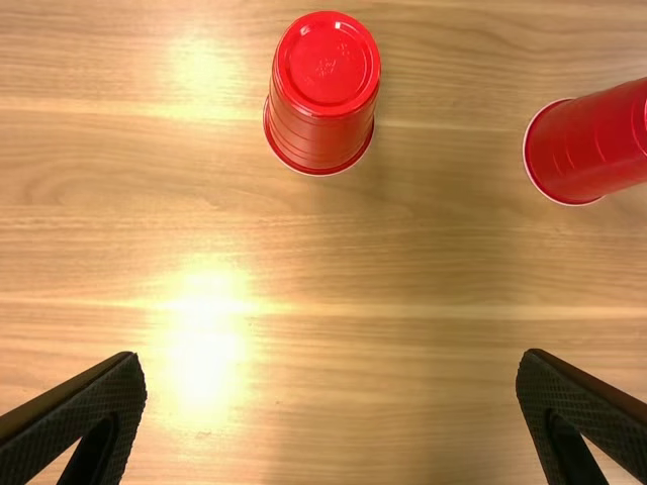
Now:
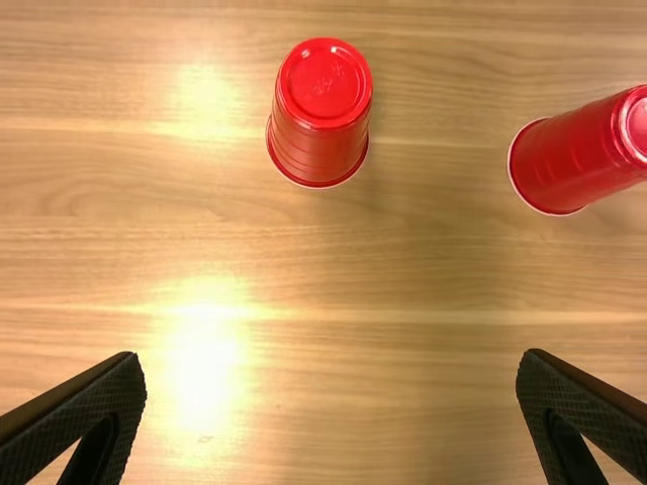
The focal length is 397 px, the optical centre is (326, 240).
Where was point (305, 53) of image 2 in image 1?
[306, 29]
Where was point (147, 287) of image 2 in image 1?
[138, 280]
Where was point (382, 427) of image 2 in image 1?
[384, 424]
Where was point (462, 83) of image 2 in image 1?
[476, 60]
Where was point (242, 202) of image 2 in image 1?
[238, 190]
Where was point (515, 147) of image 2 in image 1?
[531, 131]
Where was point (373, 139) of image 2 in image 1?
[379, 122]
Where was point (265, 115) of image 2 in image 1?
[262, 96]
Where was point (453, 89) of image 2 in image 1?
[466, 67]
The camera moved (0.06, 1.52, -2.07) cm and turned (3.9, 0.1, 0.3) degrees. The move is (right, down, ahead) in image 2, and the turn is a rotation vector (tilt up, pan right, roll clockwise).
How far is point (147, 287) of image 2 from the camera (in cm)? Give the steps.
Same point in image 1: (138, 280)
Lens distortion: small
With the camera's turn undone = (138, 280) rotated by (-3.9, -0.1, -0.3) degrees = (136, 309)
Shift in y = 309 - 287 = 22 px
Pixels from centre = 309 - 240 = 69 px
Depth = (focal length * move down - pixels from centre * move ahead) / shift = (397 * 1.52 - 69 * (-2.07)) / 22 = (603.44 - (-142.83)) / 22 = 746.27 / 22 = 33.9 cm
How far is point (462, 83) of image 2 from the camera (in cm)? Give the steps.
Same point in image 1: (476, 60)
Lens distortion: small
With the camera's turn undone = (476, 60) rotated by (-3.9, -0.1, -0.3) degrees = (470, 91)
Shift in x = 470 - 462 = 8 px, too small to triangulate
Estimated depth: about 37.8 cm
